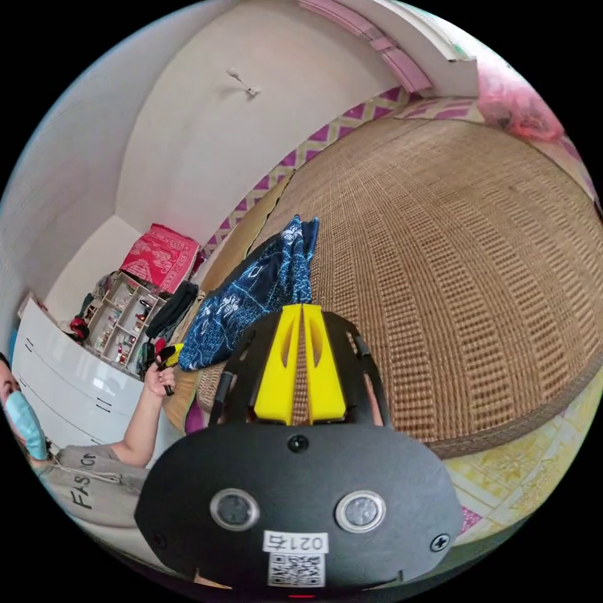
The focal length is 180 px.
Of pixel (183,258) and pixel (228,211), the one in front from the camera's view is pixel (228,211).
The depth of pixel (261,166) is 2.57 meters.
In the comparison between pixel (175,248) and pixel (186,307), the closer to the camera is pixel (186,307).
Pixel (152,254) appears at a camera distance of 3.44 meters.
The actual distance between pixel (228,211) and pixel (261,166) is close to 1.29 meters.
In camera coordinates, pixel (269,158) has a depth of 2.44 meters.
